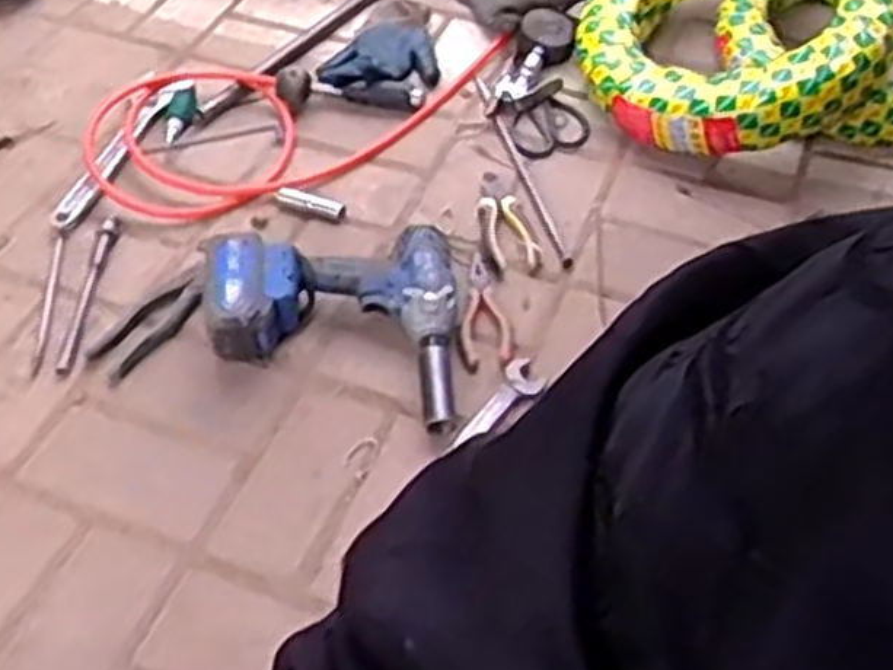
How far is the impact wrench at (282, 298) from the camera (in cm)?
106.2
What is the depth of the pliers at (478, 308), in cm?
113.7
